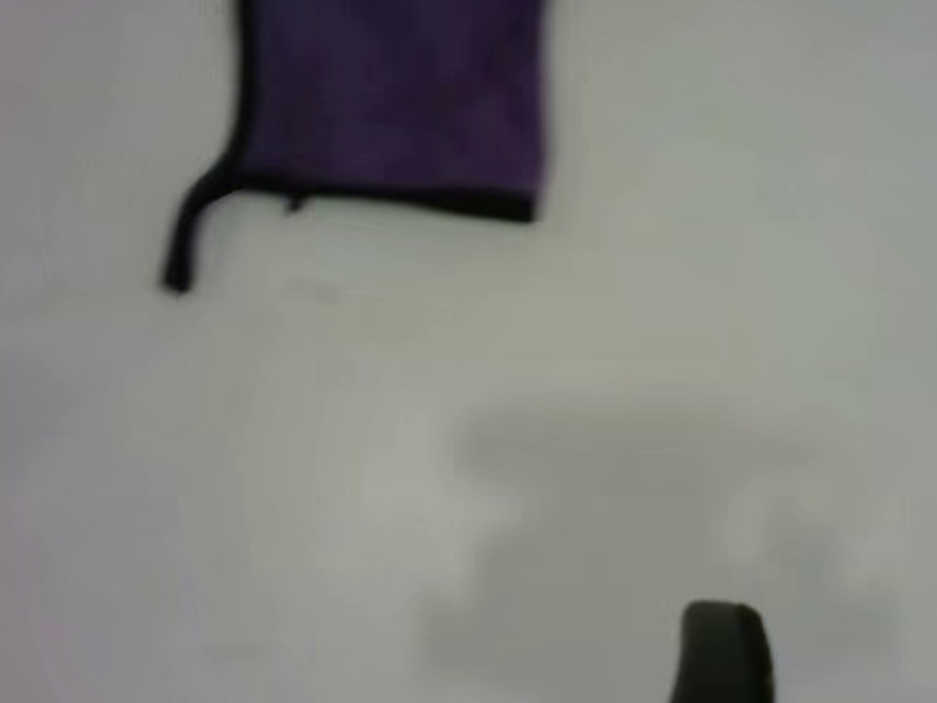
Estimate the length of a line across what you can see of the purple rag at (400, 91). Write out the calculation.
Physical size ≈ 10.5 cm
Endpoints: (241, 63), (542, 116)
Size in pixels = √((542 − 241)² + (116 − 63)²) = 306 px
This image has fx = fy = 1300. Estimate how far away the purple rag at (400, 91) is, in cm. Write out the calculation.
Distance from the camera = focal length × physical size / size in pixels = 1300 × 10.5 / 306 = 44.6 cm
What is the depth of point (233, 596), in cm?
44.0
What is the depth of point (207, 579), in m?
0.44
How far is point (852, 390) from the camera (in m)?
0.47
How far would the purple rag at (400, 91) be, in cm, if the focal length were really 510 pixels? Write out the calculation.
Distance from the camera = focal length × physical size / size in pixels = 510 × 10.5 / 306 = 17.5 cm
